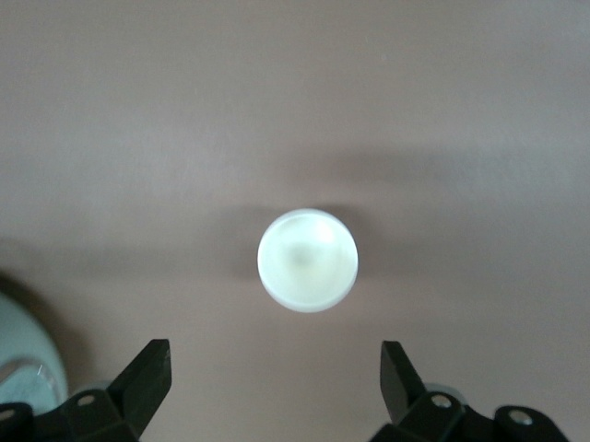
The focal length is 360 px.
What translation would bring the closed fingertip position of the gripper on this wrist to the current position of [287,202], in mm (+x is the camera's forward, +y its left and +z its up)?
(183, 0, 84)

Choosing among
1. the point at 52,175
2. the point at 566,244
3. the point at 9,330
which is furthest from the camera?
the point at 566,244

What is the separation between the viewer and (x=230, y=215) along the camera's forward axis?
348mm

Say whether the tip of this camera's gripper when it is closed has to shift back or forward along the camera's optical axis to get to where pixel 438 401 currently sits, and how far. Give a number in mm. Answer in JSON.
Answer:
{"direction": "back", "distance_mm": 61}

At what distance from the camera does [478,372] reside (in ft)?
1.25

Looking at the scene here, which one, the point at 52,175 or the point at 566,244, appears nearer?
the point at 52,175

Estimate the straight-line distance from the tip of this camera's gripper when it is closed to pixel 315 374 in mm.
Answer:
234

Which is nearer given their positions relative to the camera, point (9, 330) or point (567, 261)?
point (9, 330)

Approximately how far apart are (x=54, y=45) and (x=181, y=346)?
0.31 meters

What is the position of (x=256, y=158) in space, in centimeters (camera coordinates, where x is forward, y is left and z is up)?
(34.0, 3.9, 6.3)

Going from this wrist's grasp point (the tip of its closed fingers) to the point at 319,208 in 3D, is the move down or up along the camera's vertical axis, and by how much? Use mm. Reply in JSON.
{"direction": "up", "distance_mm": 78}

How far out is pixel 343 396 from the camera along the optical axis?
381 mm

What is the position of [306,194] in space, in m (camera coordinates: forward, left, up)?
(0.346, -0.008, 0.029)

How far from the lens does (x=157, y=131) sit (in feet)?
1.09

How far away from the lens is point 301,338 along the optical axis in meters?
0.37

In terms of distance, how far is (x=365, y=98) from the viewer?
0.33m

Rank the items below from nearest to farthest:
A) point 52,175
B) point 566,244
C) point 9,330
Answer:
point 9,330 → point 52,175 → point 566,244

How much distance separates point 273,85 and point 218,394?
1.048 ft

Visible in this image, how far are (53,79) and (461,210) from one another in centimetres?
40.4

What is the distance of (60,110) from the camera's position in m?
0.33

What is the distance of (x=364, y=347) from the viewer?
373 millimetres

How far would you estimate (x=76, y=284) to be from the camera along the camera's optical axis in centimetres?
35.4

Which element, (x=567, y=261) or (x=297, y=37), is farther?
(x=567, y=261)

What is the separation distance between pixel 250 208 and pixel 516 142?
266 mm

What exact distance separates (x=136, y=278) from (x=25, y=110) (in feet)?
0.61

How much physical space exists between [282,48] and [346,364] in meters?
0.32

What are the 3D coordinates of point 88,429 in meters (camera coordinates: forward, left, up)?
(0.090, 0.053, -0.052)
